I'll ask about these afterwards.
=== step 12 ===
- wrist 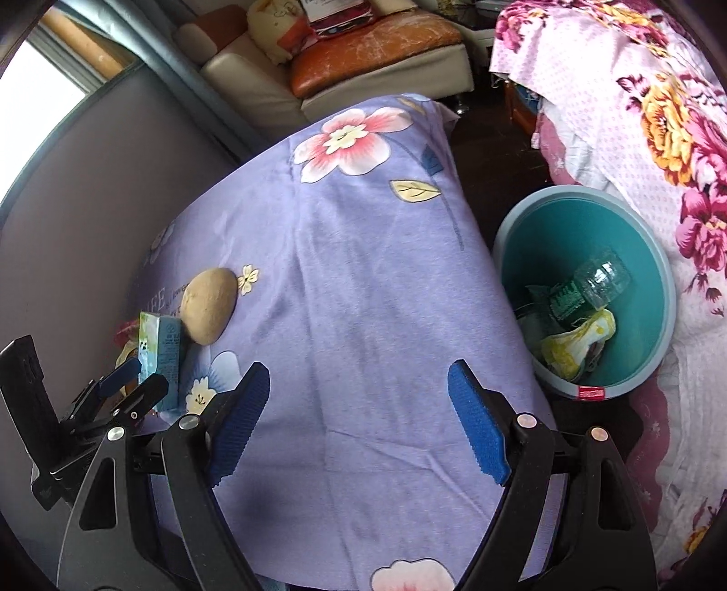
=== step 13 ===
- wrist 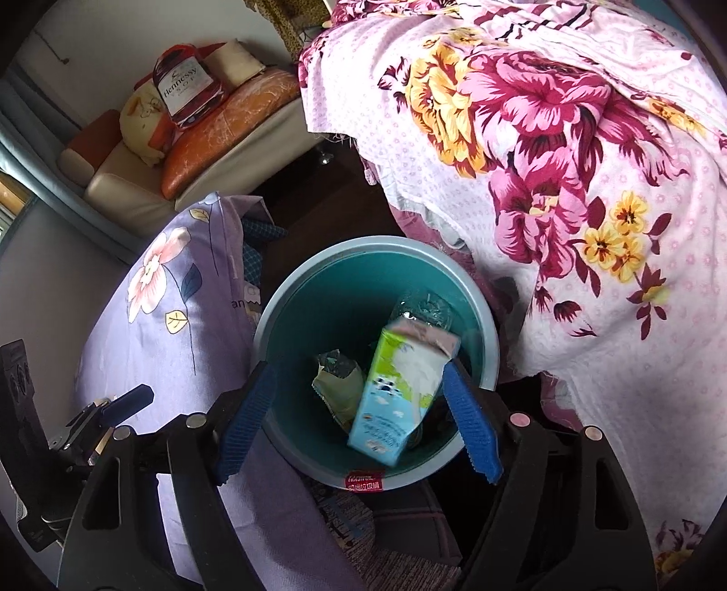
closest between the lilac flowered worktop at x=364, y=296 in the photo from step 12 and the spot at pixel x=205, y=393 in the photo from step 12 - The lilac flowered worktop at x=364, y=296 in the photo from step 12.
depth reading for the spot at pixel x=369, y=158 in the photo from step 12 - 28.7 cm.
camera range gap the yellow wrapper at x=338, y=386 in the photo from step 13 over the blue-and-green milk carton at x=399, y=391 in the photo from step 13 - 5.2 cm.
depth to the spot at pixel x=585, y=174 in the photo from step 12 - 33.4 cm.
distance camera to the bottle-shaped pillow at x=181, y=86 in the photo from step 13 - 74.4 cm.
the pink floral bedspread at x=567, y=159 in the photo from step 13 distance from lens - 11.5 cm.
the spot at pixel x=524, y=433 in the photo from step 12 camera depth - 6.4 cm.
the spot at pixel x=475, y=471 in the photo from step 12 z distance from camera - 15.2 cm.
